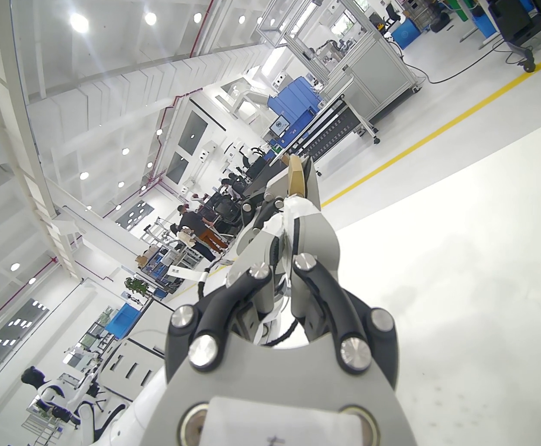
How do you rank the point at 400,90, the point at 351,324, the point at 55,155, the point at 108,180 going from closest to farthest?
the point at 351,324
the point at 400,90
the point at 55,155
the point at 108,180

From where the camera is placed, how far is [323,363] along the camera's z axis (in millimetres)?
63

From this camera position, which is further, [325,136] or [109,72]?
[109,72]

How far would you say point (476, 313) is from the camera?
0.269 metres

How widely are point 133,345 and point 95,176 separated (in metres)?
4.970

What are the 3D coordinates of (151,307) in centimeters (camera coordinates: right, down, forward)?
(-119.4, 85.5, 211.9)

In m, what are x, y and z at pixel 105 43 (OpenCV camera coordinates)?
(-2.731, -2.953, 3.011)

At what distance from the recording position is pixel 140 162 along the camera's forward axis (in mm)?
6097

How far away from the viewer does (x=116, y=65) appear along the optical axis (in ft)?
11.442

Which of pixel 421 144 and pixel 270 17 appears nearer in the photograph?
pixel 421 144

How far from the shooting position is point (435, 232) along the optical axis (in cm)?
39.5

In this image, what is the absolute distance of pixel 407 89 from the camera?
2.714m

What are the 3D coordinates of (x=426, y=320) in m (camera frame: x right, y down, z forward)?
(0.248, 0.155, 0.317)

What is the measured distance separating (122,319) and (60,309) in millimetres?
4008

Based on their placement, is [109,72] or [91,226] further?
[91,226]

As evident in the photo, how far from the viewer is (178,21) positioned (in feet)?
12.206

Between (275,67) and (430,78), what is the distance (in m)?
4.545

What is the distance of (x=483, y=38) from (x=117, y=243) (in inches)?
292.41

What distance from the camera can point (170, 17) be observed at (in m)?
3.516

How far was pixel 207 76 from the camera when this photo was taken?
5189 mm

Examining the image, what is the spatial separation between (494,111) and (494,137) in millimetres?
319

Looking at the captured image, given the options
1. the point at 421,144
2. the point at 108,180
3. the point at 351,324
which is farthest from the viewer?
the point at 108,180

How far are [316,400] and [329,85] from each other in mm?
3479
